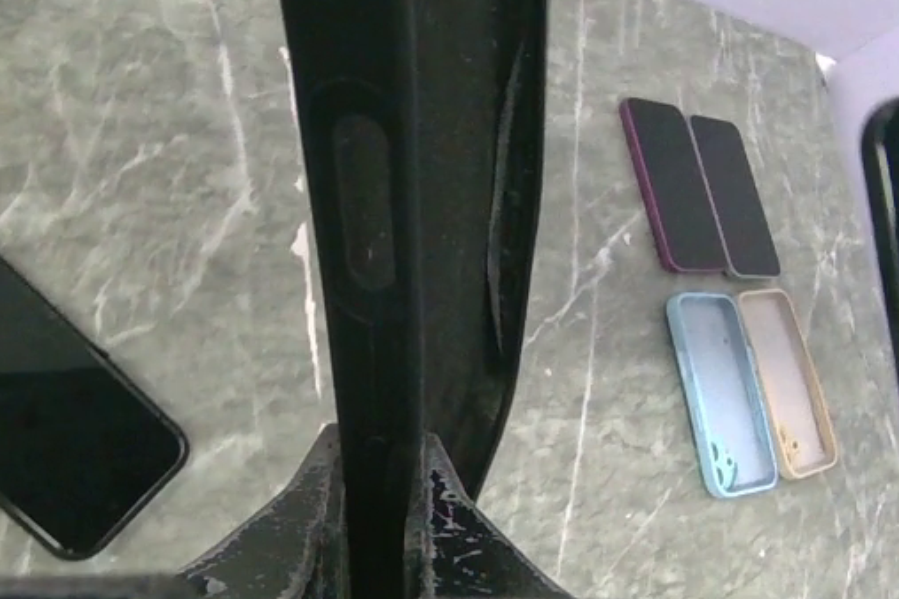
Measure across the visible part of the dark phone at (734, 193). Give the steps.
Physical span ≈ 14.4 cm
Edges: (715, 119), (756, 277)
Span in pixels = √((756 − 715)² + (277 − 119)²) = 163 px
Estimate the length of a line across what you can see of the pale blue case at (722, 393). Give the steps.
Physical span ≈ 15.4 cm
Edges: (701, 292), (744, 493)
Span in pixels = √((744 − 701)² + (493 − 292)²) = 206 px
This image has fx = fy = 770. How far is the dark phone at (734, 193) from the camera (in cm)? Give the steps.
Depth = focal length × physical span / span in pixels = 770 × 14.4 / 163 = 68.0 cm
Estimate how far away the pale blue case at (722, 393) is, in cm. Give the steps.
Depth = focal length × physical span / span in pixels = 770 × 15.4 / 206 = 57.6 cm
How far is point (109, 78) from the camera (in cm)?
39.4
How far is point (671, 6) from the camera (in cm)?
68.3
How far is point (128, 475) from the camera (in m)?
0.34
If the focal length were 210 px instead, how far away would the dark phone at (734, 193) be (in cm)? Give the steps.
Depth = focal length × physical span / span in pixels = 210 × 14.4 / 163 = 18.6 cm
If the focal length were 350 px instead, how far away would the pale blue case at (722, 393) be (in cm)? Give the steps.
Depth = focal length × physical span / span in pixels = 350 × 15.4 / 206 = 26.2 cm
